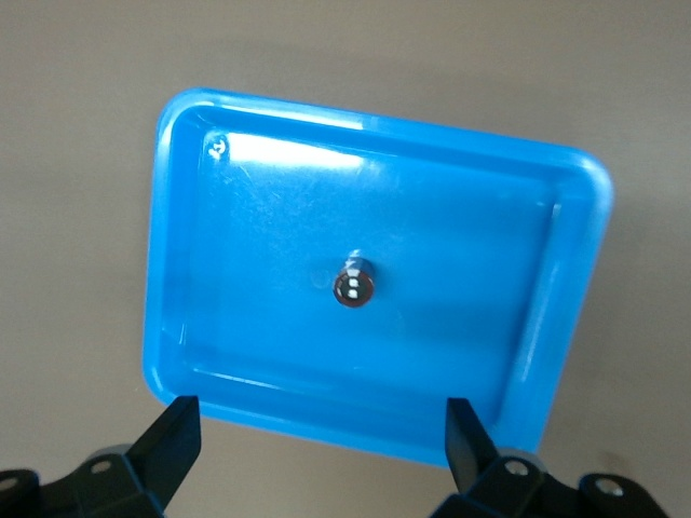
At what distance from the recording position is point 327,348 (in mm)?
362

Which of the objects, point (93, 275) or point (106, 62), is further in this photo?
point (93, 275)

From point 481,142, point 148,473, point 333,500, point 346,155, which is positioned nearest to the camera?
point 148,473

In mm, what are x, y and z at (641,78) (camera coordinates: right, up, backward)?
(210, 133, -297)

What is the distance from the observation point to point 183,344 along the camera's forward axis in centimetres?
37.1

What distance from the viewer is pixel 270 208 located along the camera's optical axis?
34.1 centimetres

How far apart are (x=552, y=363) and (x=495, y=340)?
4.6cm

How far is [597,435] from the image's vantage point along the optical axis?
1.169 ft

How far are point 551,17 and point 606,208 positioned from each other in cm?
14.1

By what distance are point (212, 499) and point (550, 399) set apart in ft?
1.069

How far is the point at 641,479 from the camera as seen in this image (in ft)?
1.182

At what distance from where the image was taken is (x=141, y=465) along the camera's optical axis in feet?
0.373

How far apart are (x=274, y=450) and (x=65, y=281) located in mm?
244

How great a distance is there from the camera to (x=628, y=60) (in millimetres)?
295

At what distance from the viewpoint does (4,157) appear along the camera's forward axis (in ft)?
1.158

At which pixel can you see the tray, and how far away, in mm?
[271, 236], 346 mm

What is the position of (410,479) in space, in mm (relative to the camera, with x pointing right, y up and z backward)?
(57, -198, -381)
